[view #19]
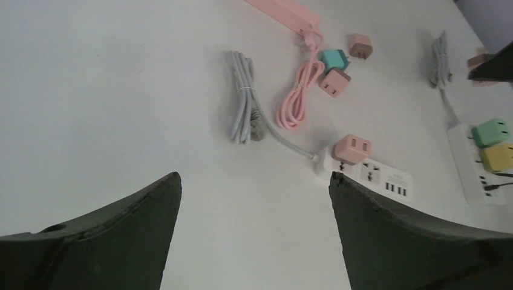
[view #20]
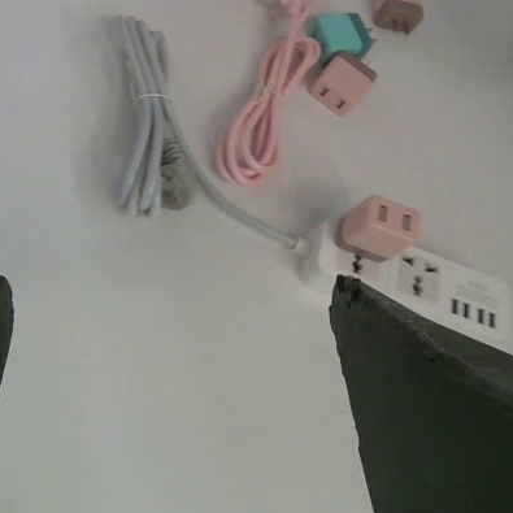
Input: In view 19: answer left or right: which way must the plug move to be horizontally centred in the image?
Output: left
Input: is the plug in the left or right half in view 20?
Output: right
